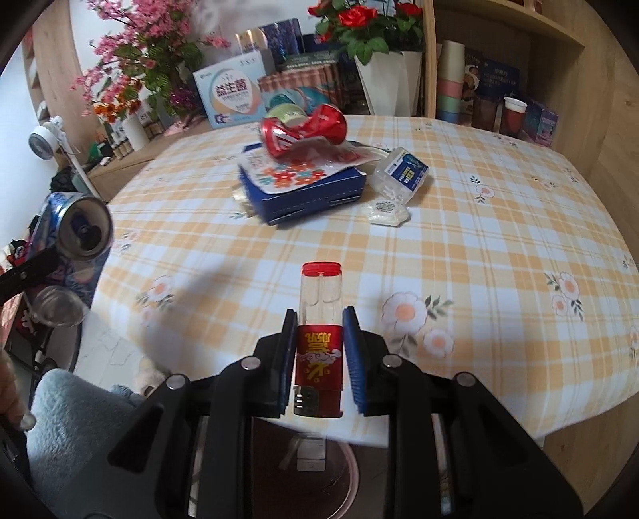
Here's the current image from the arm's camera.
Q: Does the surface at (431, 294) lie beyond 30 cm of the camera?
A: No.
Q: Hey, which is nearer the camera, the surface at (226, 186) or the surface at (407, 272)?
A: The surface at (407, 272).
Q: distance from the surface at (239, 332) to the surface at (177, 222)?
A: 22.8 cm.
